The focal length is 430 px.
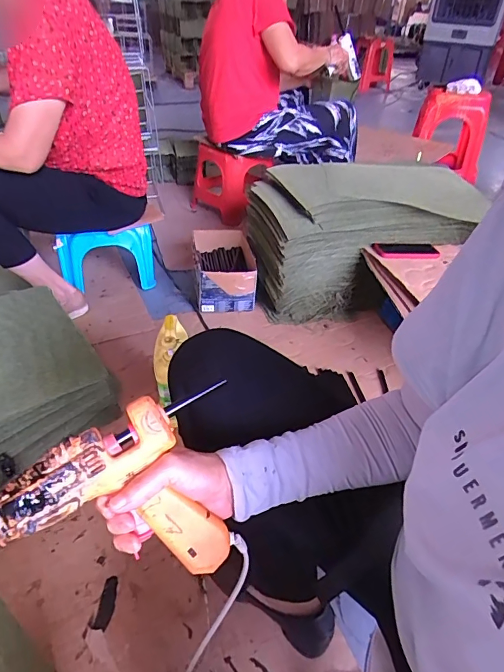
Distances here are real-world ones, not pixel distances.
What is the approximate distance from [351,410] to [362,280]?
872mm

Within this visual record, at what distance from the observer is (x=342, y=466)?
41.9 cm

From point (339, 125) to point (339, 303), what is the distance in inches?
27.16

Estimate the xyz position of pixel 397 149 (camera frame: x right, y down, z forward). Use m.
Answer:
(0.644, -0.827, 1.924)

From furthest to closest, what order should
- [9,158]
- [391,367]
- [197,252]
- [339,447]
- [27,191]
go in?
[197,252]
[391,367]
[27,191]
[9,158]
[339,447]

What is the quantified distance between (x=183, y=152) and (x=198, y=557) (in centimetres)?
208.4

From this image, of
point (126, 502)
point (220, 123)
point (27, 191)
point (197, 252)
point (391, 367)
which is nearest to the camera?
point (126, 502)

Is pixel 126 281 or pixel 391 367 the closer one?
pixel 391 367

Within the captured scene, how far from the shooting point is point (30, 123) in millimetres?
921

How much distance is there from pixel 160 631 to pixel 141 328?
29.59 inches

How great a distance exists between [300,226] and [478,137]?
4.635 ft

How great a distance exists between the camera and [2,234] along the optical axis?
1.06 m

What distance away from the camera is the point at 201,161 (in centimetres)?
185.8

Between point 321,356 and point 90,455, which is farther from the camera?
point 321,356

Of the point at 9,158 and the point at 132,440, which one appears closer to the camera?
the point at 132,440

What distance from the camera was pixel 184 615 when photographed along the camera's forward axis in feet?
2.23

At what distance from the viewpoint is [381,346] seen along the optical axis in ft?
4.02

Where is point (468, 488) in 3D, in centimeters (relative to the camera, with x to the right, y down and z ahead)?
(13.8, 9.7, 27.7)

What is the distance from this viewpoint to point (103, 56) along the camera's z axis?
3.245ft

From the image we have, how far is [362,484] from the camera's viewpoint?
43.3 cm

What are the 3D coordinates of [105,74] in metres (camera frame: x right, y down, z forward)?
(-0.340, -0.607, 1.008)

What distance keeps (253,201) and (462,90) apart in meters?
1.38

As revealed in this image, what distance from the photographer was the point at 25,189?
3.329 ft
